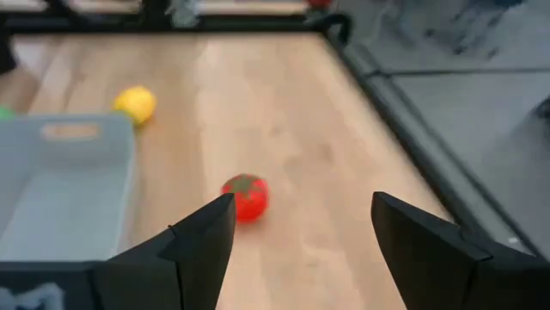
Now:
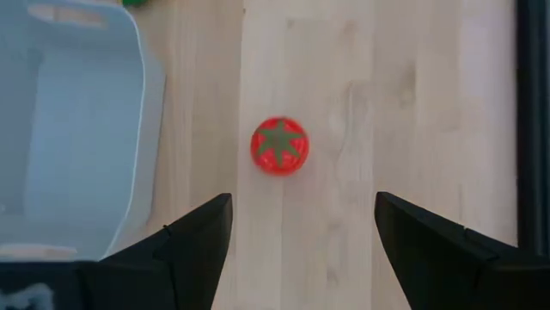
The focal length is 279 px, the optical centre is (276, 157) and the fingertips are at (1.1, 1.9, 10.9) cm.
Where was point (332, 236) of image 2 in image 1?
[312, 273]
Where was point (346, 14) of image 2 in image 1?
[271, 122]
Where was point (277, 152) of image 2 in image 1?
[245, 192]
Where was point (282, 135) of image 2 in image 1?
[246, 181]
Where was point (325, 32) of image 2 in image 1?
[260, 133]
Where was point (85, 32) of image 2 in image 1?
[80, 146]
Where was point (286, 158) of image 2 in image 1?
[254, 196]
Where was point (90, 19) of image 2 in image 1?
[90, 132]
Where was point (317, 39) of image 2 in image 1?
[256, 137]
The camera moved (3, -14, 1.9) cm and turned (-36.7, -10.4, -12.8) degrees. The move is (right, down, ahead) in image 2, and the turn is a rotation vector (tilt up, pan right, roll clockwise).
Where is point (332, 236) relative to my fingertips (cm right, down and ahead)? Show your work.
Same point in image 1: (312, 273)
Lens distortion: small
With the camera's turn undone = (312, 273) rotated by (36.7, 10.4, 12.8) degrees = (357, 99)
Shift in y = 99 − 236 = -137 px
Pixels from centre = 99 − 157 = -58 px
Depth = (focal length × move down − pixels from centre × move ahead) / shift = (279 × (-14) − (-58) × 1.9) / (-137) = (-3906 − (-110.2)) / (-137) = -3795.8 / (-137) = 27.7 cm
Right of the camera = (x − centre x) × depth / focal length = (332 − 276) × 27.7 / 279 = 5.6 cm
Down from the camera = (y − centre y) × depth / focal length = (236 − 157) × 27.7 / 279 = 7.8 cm
Offset = (right, down, depth) − fingertips = (5.6, 7.8, 27.7) − (1.1, 1.9, 10.9) = (4.5, 5.9, 16.8) cm
Between the fingers? no
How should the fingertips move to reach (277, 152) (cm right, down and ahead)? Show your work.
Same point in image 1: (245, 192)
Lens distortion: small
With the camera's turn undone = (245, 192) rotated by (36.7, 10.4, 12.8) degrees = (311, -3)
Shift in y = -3 − 152 = -155 px
Pixels from centre = -3 − 157 = -160 px
Depth = (focal length × move down − pixels from centre × move ahead) / shift = (279 × (-14) − (-160) × 1.9) / (-155) = (-3906 − (-304)) / (-155) = -3602 / (-155) = 23.2 cm
Right of the camera = (x − centre x) × depth / focal length = (277 − 276) × 23.2 / 279 = 0.1 cm
Down from the camera = (y − centre y) × depth / focal length = (152 − 157) × 23.2 / 279 = -0.4 cm
Offset = (right, down, depth) − fingertips = (0.1, -0.4, 23.2) − (1.1, 1.9, 10.9) = (-1.0, -2.3, 12.3) cm
Between the fingers? no
